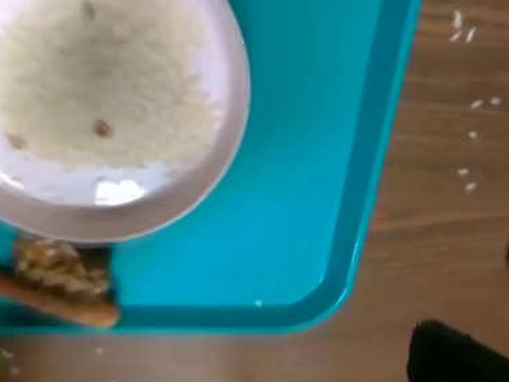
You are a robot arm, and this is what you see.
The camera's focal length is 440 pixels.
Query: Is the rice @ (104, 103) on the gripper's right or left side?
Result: left
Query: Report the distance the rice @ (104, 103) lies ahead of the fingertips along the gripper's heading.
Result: 0.172 metres
